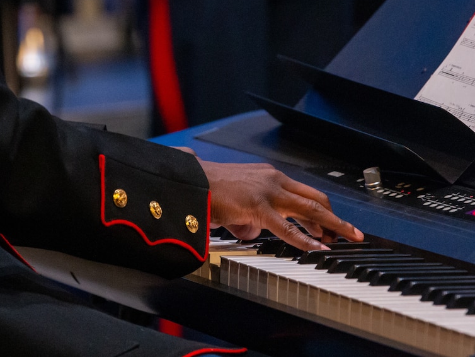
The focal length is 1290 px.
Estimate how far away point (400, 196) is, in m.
1.29
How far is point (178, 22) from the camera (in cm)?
204.4
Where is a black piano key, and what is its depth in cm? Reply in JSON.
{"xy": [400, 272], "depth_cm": 114.1}
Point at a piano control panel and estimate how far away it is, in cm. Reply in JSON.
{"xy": [446, 199], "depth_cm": 126.9}
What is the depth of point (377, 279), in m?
1.14
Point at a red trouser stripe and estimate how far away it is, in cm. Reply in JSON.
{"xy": [162, 53], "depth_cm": 207.4}
